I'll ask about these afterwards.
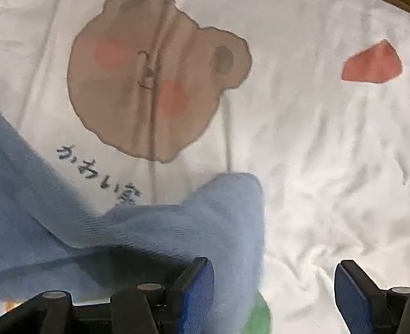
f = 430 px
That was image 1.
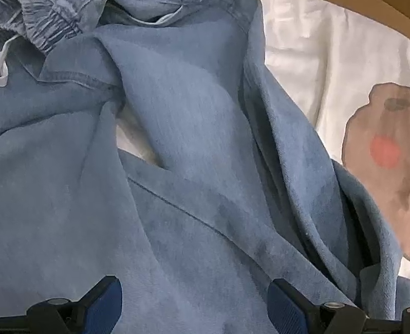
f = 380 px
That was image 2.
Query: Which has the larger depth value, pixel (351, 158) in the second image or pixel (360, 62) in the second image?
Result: pixel (360, 62) in the second image
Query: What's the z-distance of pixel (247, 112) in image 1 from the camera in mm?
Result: 458 mm
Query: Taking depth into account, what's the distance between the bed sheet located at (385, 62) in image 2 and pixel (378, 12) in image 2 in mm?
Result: 171 mm
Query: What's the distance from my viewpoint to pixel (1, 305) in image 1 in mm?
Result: 354 mm
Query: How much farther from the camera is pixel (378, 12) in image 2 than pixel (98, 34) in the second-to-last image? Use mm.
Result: 79 mm
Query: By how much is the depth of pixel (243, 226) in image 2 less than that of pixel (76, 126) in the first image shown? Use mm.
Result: 146 mm
